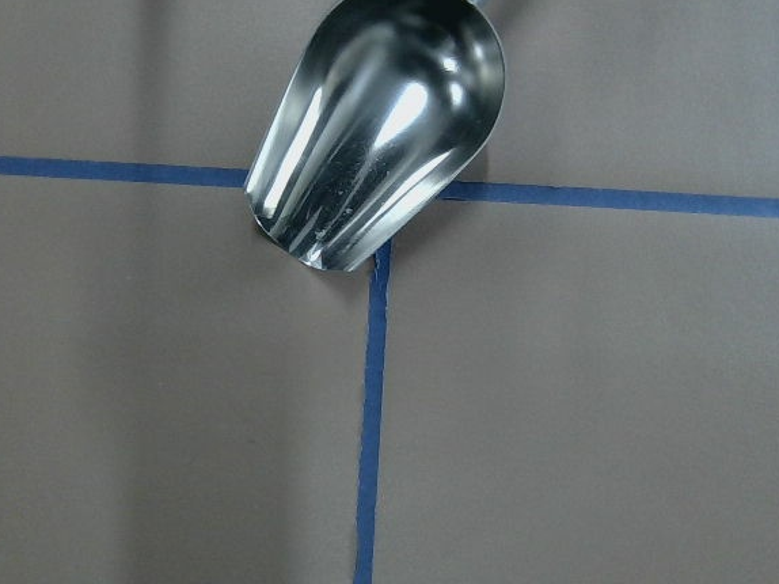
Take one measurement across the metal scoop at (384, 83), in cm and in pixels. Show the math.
Real span ≈ 9.8 cm
Edge pixels: (306, 48), (491, 132)
Span in pixels = √((491 - 306)² + (132 - 48)²) = 203 px
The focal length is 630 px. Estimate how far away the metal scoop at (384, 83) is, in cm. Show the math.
Distance = focal length · real span / span in pixels = 630 · 9.8 / 203 = 30.4 cm
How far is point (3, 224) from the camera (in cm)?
33.7
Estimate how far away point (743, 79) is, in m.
0.335
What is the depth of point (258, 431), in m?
0.332
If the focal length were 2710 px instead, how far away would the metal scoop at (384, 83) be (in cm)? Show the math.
Distance = focal length · real span / span in pixels = 2710 · 9.8 / 203 = 130.8 cm
